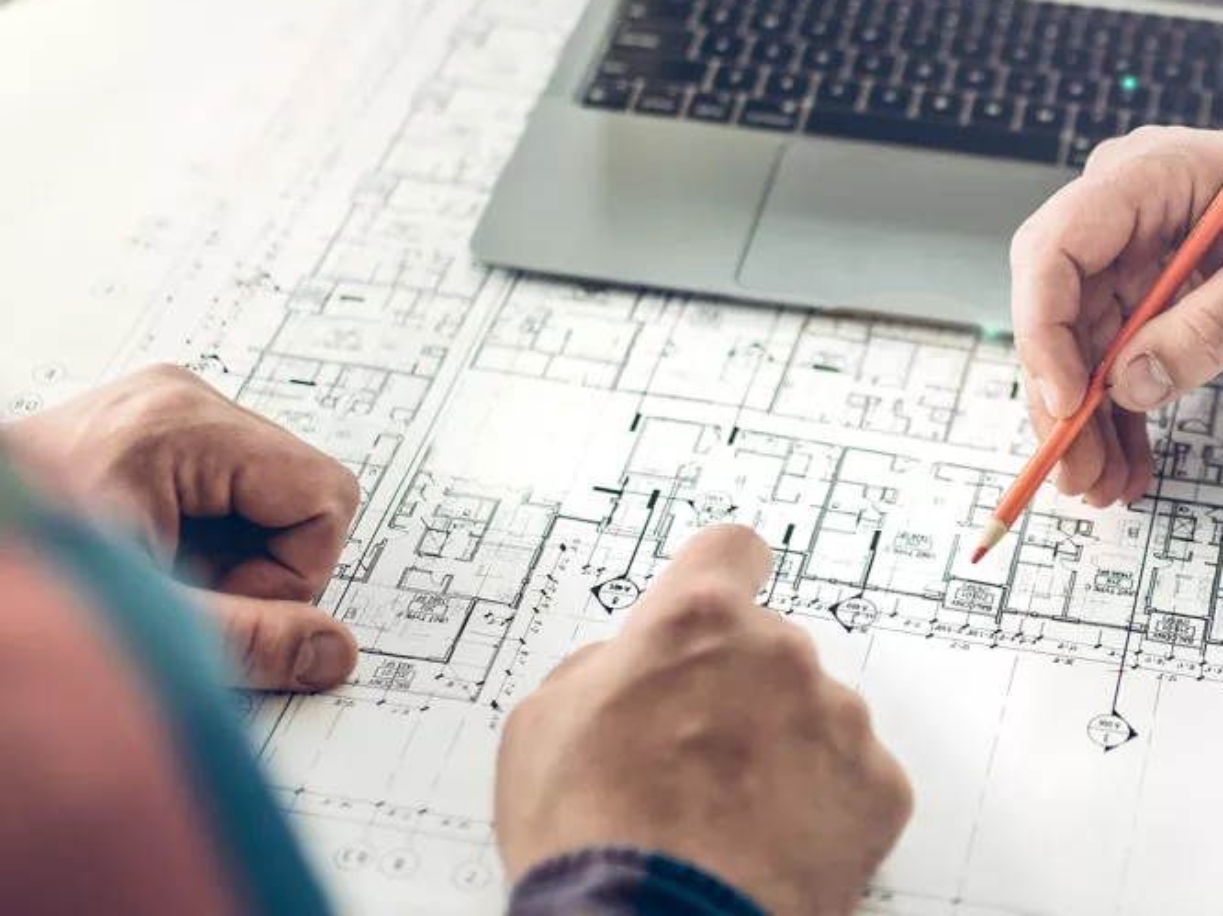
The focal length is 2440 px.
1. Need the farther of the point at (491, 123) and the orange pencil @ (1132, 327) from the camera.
point at (491, 123)
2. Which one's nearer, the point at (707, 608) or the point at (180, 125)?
point at (707, 608)
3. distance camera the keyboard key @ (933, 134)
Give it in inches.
35.1
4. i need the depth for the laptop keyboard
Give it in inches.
36.0
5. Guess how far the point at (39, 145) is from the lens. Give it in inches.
36.5
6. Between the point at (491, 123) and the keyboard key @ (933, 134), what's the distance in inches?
6.8
